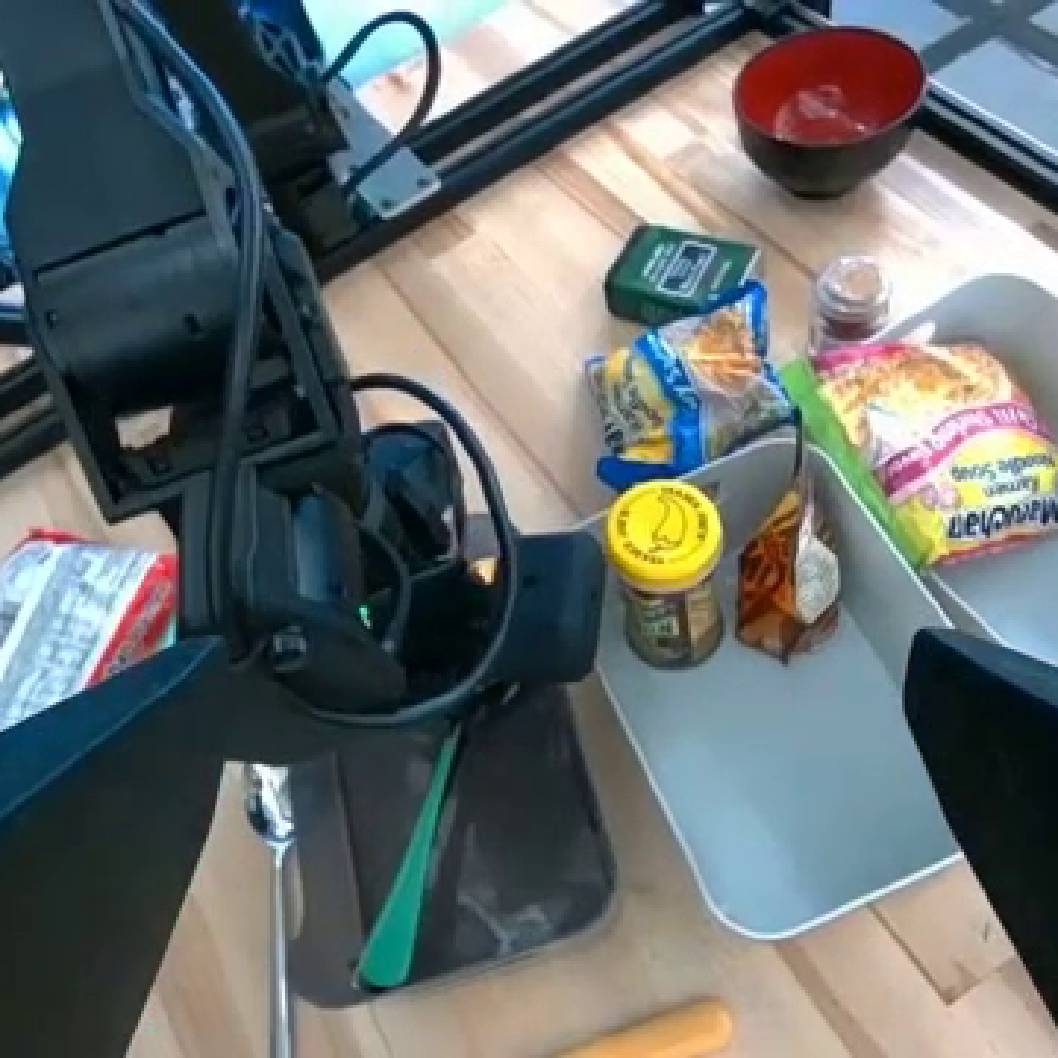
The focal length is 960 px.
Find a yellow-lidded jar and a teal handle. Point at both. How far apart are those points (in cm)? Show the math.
Yellow-lidded jar: at (662, 518), depth: about 40.3 cm
Teal handle: at (386, 956), depth: about 44.0 cm
Gap in the image plane: about 23.5 cm
Depth gap = 44.0 - 40.3 = 3.7 cm
Total distance = sqrt(gap in the image plane^2 + depth gap^2) = sqrt(23.5^2 + 3.7^2) = 23.8 cm
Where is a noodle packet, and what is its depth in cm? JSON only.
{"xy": [689, 386], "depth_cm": 49.1}
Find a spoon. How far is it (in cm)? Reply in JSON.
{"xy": [268, 809], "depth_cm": 47.8}
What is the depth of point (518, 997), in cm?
42.4
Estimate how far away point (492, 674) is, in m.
0.376
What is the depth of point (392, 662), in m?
0.297
